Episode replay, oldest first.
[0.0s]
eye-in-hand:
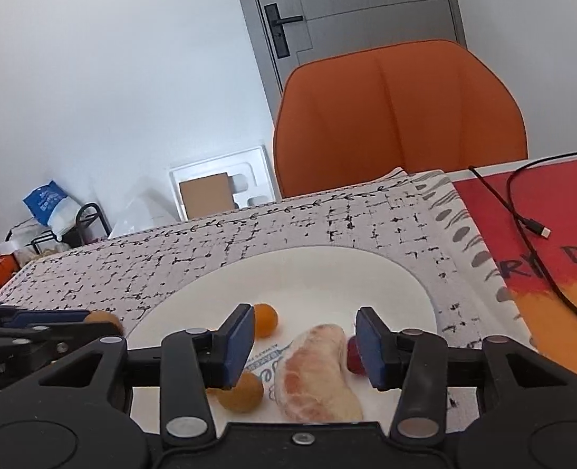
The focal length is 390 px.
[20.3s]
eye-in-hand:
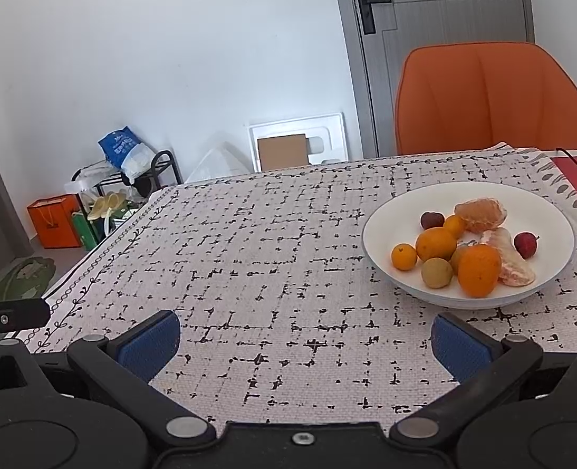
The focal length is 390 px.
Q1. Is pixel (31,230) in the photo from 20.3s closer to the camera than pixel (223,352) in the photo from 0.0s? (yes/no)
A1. No.

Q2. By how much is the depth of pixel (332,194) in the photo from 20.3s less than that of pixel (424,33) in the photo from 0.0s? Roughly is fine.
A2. 88 cm.

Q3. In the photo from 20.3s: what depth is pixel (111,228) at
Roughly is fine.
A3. Roughly 190 cm.

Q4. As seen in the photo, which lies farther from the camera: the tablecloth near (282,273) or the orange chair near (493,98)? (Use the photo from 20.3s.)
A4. The orange chair.

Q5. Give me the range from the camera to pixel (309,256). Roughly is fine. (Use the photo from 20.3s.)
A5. Roughly 43 cm.

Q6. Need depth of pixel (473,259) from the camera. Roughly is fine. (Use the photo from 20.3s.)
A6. Roughly 29 cm.

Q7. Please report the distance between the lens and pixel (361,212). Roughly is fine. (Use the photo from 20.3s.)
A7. Roughly 48 cm.

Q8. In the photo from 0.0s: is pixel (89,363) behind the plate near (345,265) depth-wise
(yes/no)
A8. No.

